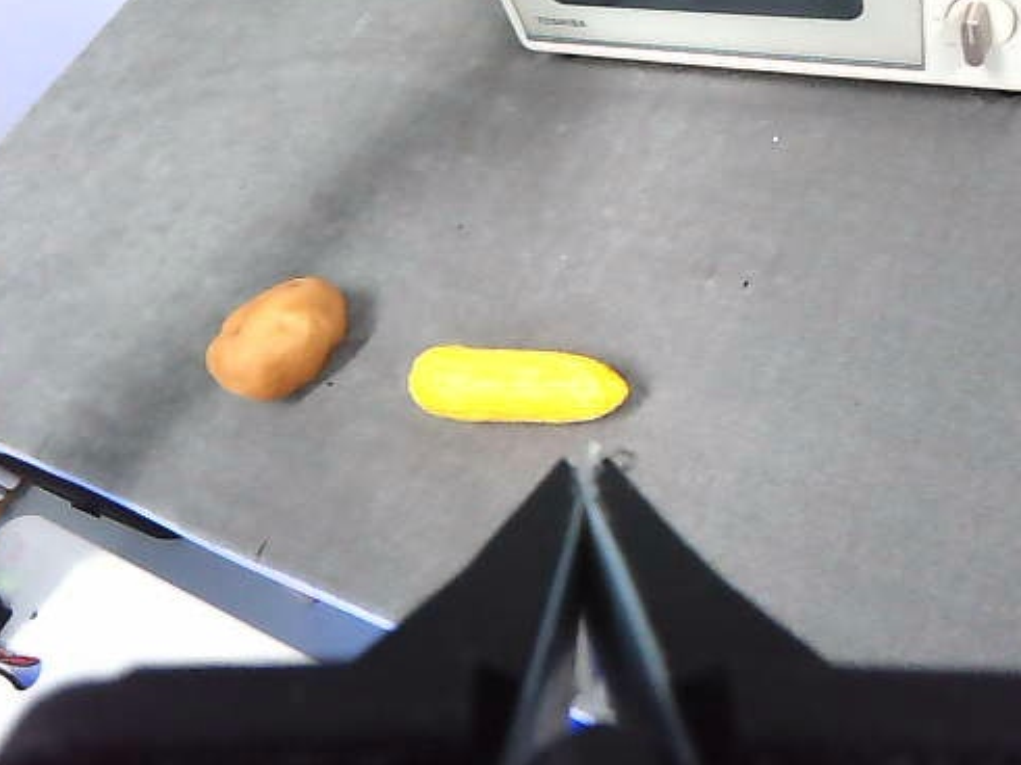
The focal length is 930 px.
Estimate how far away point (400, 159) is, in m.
0.723
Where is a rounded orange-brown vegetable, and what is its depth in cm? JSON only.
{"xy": [277, 339], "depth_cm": 58.9}
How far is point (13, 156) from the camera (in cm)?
88.8
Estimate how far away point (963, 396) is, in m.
0.484
